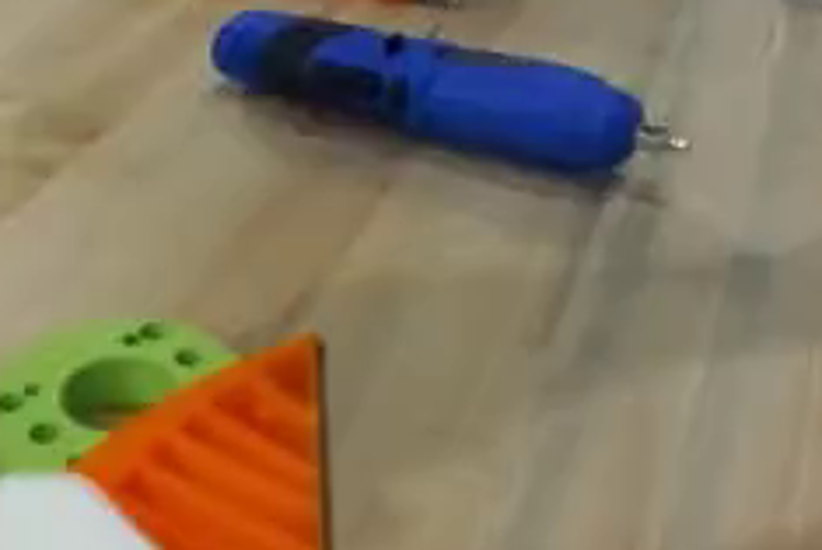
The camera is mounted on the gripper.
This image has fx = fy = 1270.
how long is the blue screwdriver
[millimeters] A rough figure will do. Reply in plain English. In the real world, the longest dimension of the blue screwdriver is about 220 mm.
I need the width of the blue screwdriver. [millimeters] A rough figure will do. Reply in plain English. The blue screwdriver is approximately 46 mm in width.
